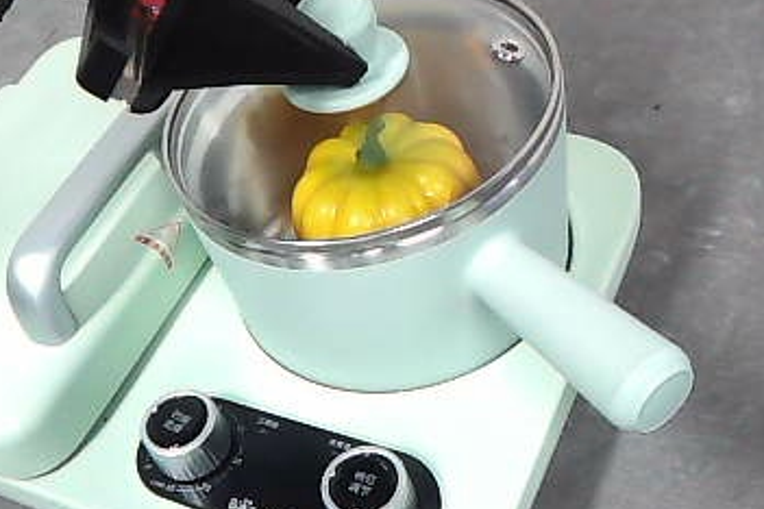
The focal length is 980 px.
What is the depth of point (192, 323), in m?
0.454
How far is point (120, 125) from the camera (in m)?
0.440
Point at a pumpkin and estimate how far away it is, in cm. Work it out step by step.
Position in the image: (388, 172)
Endpoints: (292, 197), (464, 148)
Apparent span = √((464 - 292)² + (197 - 148)²) = 179 px
Real span ≈ 7.2 cm
Distance from the camera = focal length × real span / apparent span = 980 × 7.2 / 179 = 39.4 cm
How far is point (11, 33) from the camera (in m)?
0.767
